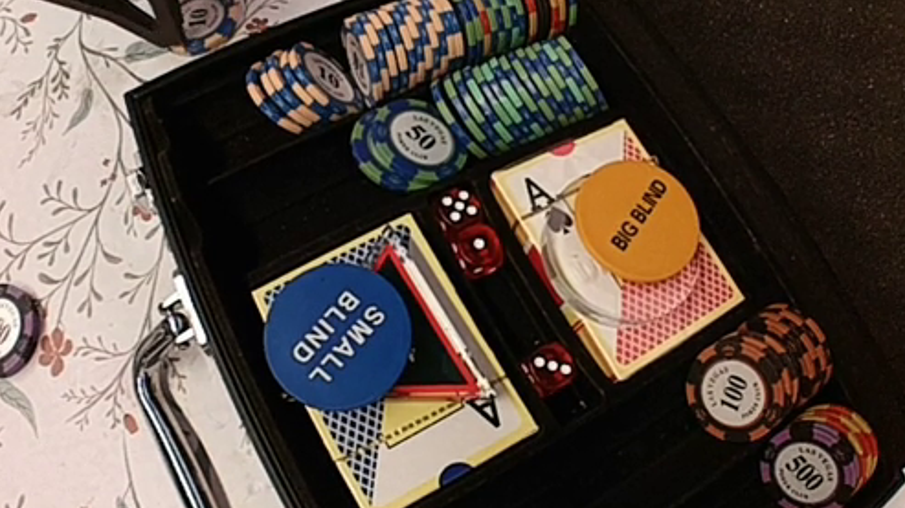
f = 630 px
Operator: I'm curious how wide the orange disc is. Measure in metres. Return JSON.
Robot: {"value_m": 0.05}
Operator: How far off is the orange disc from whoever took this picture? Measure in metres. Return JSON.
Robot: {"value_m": 0.22}
